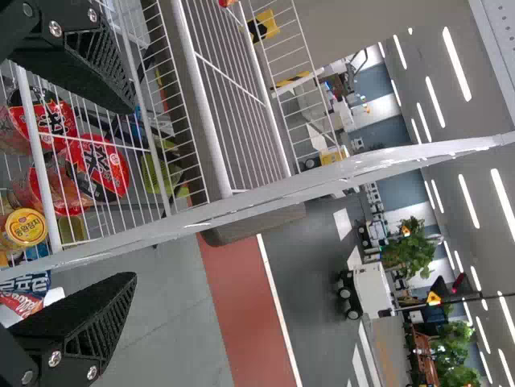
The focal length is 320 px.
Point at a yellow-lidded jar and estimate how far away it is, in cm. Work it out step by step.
Pixel: (24, 229)
Endpoints: (23, 208), (23, 248)
Size in the image = 248 - 208 = 40 px
Actual size: about 7.8 cm
Depth = focal length * actual size / size in the image = 320 * 7.8 / 40 = 62.4 cm
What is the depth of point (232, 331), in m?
2.016
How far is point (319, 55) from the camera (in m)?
2.136
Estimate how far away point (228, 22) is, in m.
0.524
